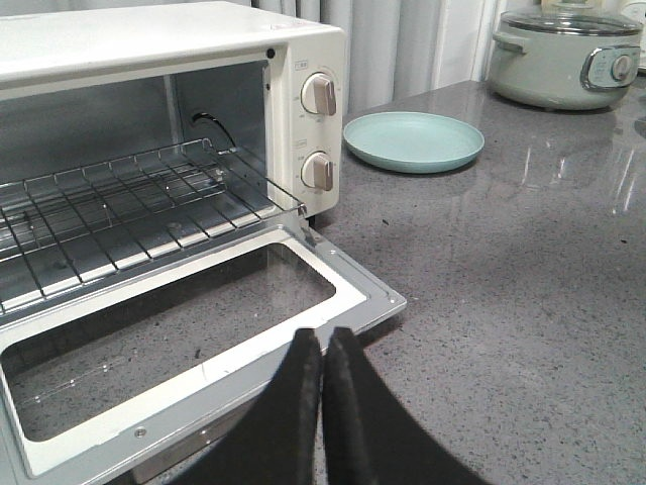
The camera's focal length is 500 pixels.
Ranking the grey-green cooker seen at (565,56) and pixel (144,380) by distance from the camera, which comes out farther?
the grey-green cooker seen at (565,56)
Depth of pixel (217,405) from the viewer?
0.297 m
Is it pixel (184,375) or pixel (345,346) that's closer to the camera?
pixel (345,346)
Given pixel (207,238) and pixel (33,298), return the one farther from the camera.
pixel (207,238)
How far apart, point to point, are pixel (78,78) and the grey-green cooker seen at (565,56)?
0.744 m
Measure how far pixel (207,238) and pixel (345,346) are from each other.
0.347 m
